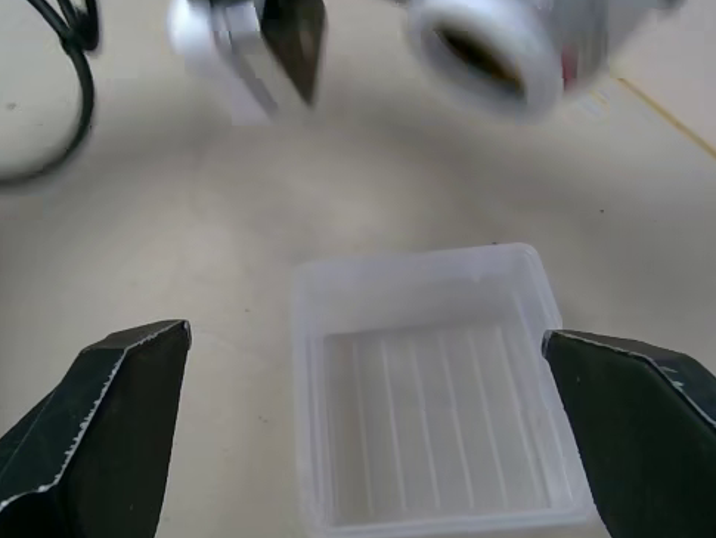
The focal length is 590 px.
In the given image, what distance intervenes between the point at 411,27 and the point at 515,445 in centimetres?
16.2

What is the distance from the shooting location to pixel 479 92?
16.1 centimetres

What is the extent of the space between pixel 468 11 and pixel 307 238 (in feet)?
0.53

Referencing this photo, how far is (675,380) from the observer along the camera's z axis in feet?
0.24

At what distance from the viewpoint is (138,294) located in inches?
10.60

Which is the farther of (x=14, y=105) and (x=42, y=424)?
(x=14, y=105)

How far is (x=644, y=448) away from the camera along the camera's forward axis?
3.01 inches

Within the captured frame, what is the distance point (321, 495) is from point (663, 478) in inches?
6.47

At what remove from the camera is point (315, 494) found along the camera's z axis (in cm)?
21.7

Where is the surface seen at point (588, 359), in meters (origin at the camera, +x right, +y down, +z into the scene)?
(0.035, 0.014, 0.090)

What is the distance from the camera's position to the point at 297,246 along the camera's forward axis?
0.28 meters

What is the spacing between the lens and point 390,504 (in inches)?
8.58

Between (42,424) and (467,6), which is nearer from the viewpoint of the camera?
(42,424)

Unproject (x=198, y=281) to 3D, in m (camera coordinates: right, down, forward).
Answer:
(-0.075, 0.006, 0.272)

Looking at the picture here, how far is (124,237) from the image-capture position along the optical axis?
287 millimetres

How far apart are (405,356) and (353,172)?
105 millimetres

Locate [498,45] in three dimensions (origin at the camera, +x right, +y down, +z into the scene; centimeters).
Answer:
(3.2, -5.2, 13.9)

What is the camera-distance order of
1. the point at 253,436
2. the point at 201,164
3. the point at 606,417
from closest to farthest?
the point at 606,417, the point at 253,436, the point at 201,164

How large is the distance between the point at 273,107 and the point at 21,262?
0.597 ft

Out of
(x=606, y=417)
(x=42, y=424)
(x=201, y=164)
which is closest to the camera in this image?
(x=42, y=424)

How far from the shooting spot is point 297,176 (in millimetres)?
306

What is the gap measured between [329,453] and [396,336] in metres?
0.06

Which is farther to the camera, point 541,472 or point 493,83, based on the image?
point 541,472
